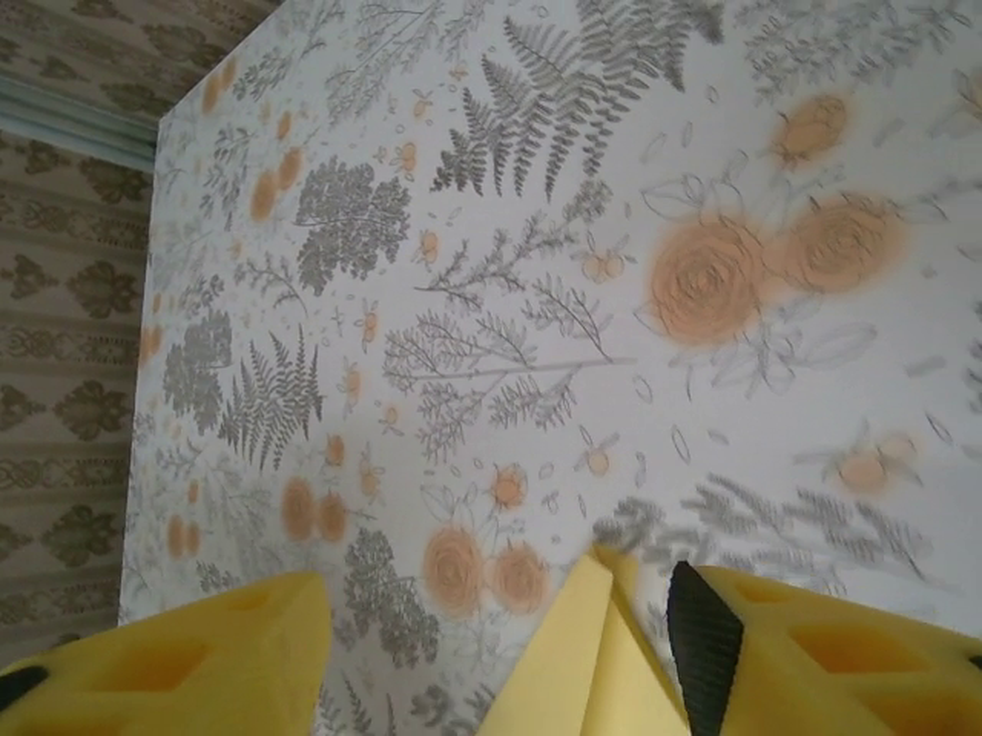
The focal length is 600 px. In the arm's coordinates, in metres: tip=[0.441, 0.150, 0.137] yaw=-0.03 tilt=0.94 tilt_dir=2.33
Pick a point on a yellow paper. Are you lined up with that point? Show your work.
Yellow paper: pixel (588, 678)
Going straight down, the gripper lands at: (784, 528)
Gap right in the picture ≈ -0.066 m
Gap up in the picture ≈ -0.053 m
Picture right, in the arm's axes = (cos(yaw), sin(yaw)) = (cos(-0.03), sin(-0.03)) = (1.000, -0.030)
Picture up, in the arm's axes = (-sin(yaw), cos(yaw)) = (0.030, 1.000)
Move = gap right * picture right + gap up * picture up = -0.066 * (1.000, -0.030) + (-0.053) * (0.030, 1.000) = (-0.068, -0.051) m
Goal = tip + move = (0.441, 0.150) + (-0.068, -0.051) = (0.373, 0.099) m
Distance to move = sqrt((-0.068)^2 + (-0.051)^2) = 0.085 m
Lined up (within 0.02 m)? 0.085 >= 0.02, so no
